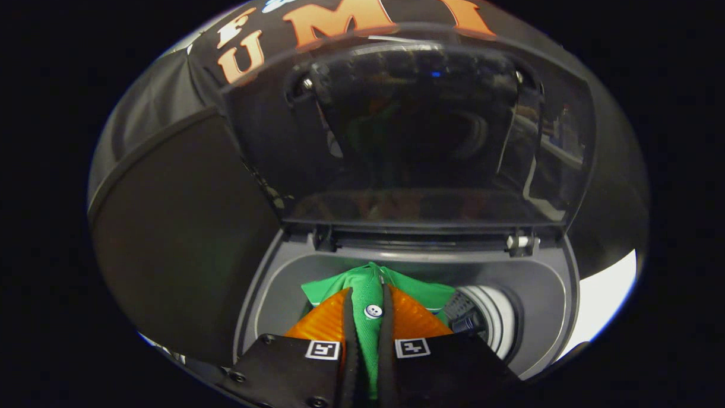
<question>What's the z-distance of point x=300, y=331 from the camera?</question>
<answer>7.6 cm</answer>
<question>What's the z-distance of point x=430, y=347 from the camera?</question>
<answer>5.6 cm</answer>
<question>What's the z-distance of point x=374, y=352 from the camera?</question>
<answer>6.3 cm</answer>
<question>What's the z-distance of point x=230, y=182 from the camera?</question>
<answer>26.8 cm</answer>
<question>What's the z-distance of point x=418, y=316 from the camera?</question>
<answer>9.1 cm</answer>
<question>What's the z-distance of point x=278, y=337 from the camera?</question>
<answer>6.2 cm</answer>
